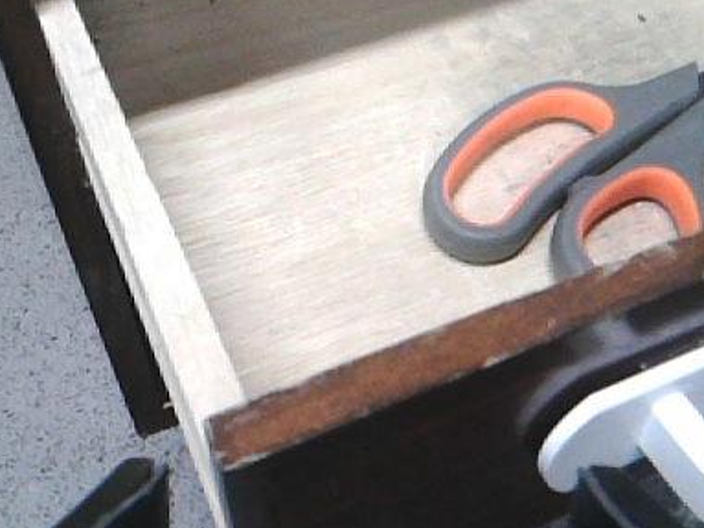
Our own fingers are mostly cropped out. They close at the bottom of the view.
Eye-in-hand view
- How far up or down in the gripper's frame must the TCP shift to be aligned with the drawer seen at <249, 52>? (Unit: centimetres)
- Up by 3.3 centimetres.
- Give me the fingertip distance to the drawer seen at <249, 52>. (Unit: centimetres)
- About 22.2 centimetres.
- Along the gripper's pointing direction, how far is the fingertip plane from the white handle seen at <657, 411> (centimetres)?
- About 4.3 centimetres.
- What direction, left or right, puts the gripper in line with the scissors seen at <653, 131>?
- Right.
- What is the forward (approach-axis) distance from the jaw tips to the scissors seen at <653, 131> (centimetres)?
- About 17.1 centimetres.
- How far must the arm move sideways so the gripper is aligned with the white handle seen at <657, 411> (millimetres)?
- Right by 51 millimetres.
